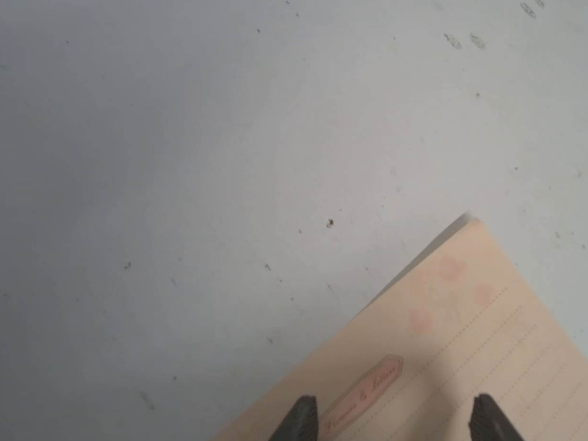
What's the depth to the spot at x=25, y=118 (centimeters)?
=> approximately 13.5 cm
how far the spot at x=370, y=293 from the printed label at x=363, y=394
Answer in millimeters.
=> approximately 30 mm
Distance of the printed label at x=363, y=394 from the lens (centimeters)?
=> approximately 9.7 cm
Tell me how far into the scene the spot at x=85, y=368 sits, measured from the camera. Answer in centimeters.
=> approximately 11.1 cm
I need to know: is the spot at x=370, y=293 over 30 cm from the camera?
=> no
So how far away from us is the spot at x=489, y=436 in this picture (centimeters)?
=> approximately 6.9 cm
